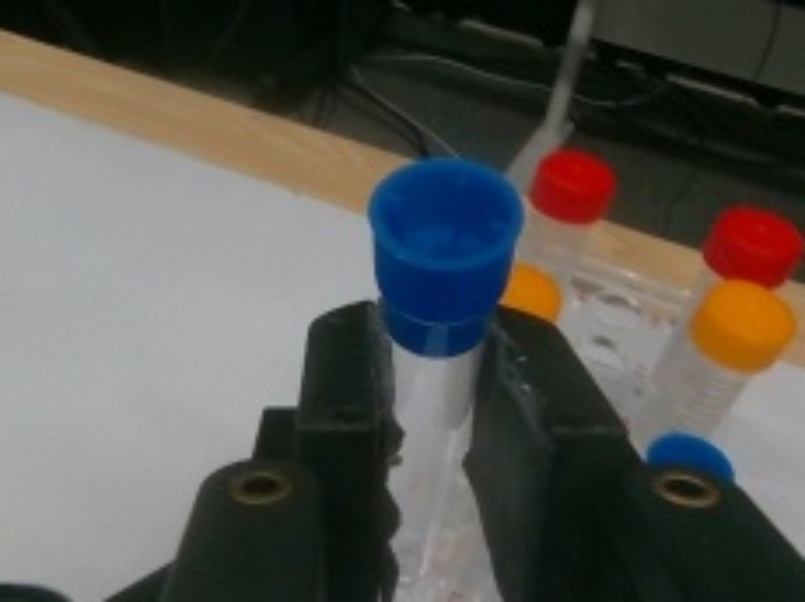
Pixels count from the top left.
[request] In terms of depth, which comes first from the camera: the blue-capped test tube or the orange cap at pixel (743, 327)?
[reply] Looking at the blue-capped test tube and the orange cap at pixel (743, 327), what sits nearer the lens is the blue-capped test tube.
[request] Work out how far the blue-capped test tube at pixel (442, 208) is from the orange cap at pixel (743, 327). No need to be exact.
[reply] Measured in 3D, the distance from the blue-capped test tube at pixel (442, 208) to the orange cap at pixel (743, 327) is 13 cm.
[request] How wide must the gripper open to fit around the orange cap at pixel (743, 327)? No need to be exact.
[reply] From the image, the width of the orange cap at pixel (743, 327) is estimated at 2 cm.
